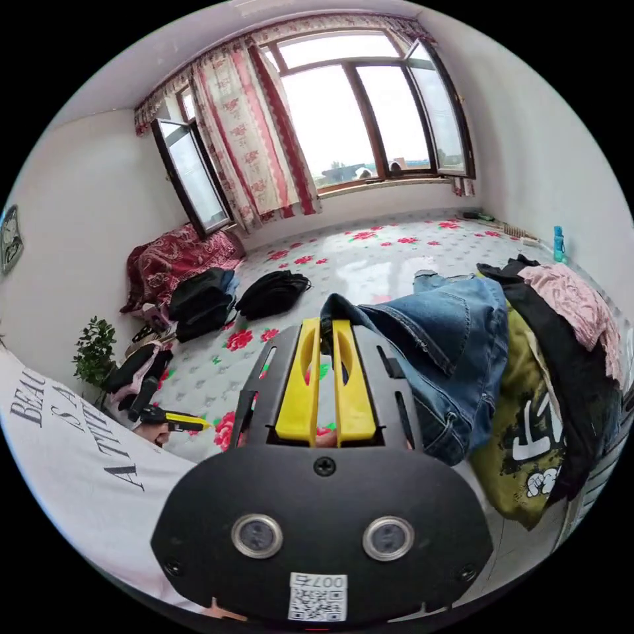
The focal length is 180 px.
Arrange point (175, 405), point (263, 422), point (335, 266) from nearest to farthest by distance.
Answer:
point (263, 422)
point (175, 405)
point (335, 266)

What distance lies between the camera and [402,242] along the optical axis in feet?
3.583

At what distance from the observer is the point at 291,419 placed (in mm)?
64

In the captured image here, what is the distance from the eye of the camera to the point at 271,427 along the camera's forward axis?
0.061 m

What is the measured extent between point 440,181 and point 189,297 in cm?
220.3

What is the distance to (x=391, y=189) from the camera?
135.2 cm

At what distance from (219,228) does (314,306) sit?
159.9 cm

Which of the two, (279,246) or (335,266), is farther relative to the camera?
(279,246)

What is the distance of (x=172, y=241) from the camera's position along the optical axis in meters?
1.189

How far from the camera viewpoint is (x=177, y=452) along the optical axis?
39.7cm

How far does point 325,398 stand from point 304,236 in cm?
162.0

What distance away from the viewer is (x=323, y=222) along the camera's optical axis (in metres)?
1.632

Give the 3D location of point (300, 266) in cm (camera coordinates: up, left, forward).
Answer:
(37.5, 12.1, 118.4)

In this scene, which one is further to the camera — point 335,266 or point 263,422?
point 335,266

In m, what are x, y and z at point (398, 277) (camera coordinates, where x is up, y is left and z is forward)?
(0.214, -0.368, 0.792)

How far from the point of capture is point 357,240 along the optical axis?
1.281m

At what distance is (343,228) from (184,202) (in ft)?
4.848
